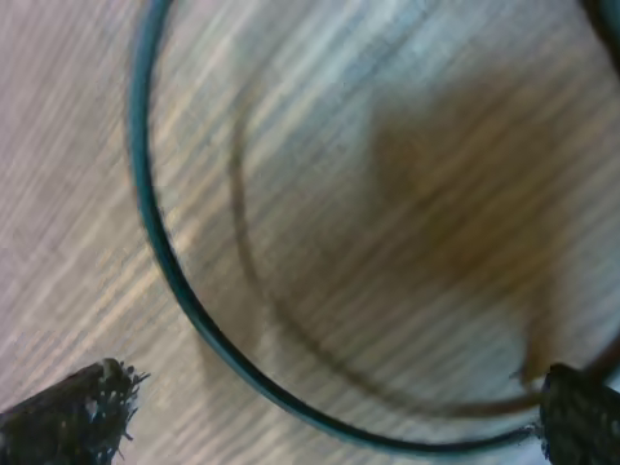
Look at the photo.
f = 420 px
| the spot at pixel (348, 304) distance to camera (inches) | 4 |
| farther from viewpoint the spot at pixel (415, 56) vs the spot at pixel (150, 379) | spot at pixel (150, 379) |
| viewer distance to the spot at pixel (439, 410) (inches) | 4 |
